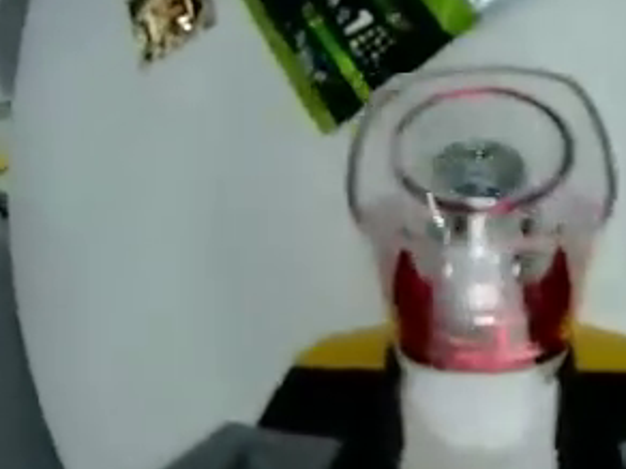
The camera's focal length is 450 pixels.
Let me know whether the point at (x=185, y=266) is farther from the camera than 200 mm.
yep

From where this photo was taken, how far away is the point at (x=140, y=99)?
262 mm

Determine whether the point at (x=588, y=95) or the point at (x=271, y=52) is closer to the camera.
the point at (x=588, y=95)

